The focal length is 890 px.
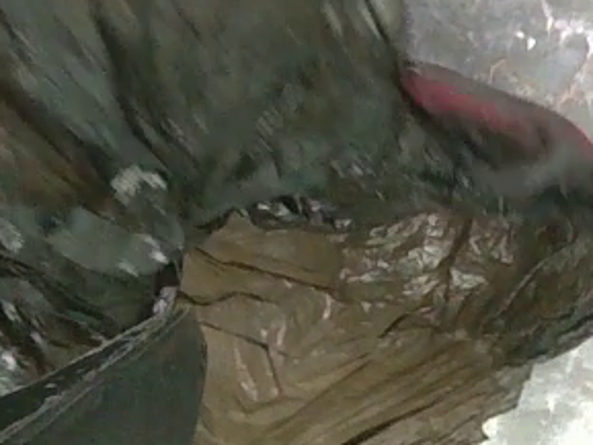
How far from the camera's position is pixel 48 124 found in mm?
128

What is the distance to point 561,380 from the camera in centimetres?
29.1

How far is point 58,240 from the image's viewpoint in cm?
13.6

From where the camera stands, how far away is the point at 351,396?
209 millimetres

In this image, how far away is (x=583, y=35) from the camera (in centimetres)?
30.5

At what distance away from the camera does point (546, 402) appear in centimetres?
29.3

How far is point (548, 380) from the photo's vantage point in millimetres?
294

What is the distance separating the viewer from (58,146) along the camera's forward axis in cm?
12.9
